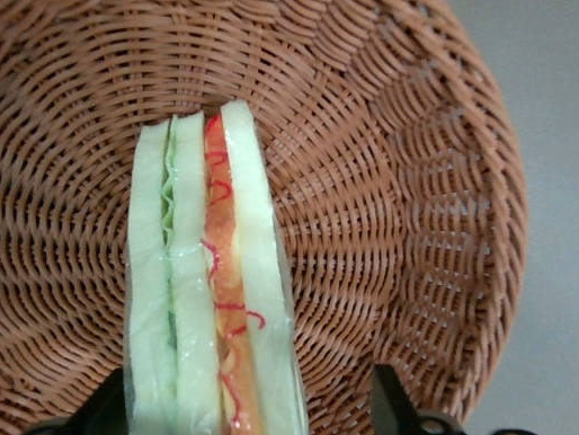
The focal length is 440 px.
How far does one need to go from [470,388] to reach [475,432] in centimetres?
10.8

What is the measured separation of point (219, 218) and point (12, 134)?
0.11 metres

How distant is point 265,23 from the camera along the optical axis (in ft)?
0.63

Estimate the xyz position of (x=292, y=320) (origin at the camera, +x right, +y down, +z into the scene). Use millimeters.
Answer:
(1, 34, 146)

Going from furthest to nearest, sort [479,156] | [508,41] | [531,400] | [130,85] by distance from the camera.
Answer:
[531,400], [508,41], [130,85], [479,156]

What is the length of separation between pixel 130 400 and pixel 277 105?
13.3 centimetres

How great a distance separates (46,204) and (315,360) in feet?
0.50

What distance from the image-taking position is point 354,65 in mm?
191

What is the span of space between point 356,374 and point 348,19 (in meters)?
0.18

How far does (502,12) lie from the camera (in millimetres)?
211

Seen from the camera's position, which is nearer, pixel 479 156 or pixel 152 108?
pixel 479 156

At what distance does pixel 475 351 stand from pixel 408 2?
14.7cm

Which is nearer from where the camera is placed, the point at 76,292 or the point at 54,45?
the point at 54,45

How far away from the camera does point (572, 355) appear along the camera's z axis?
0.27 m

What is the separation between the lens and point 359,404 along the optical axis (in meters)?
0.23

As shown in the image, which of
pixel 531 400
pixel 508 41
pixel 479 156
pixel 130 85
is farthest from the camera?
pixel 531 400

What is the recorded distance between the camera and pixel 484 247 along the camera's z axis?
0.18 m

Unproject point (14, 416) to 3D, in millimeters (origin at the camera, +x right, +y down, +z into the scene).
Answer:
(-132, 95, 220)

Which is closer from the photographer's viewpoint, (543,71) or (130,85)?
(130,85)

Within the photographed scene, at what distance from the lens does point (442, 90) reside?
0.544 ft

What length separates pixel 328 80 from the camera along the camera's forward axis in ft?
0.66

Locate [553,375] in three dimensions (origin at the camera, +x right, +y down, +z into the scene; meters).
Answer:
(0.169, 0.101, 0.271)

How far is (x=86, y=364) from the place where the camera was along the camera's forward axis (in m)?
0.22
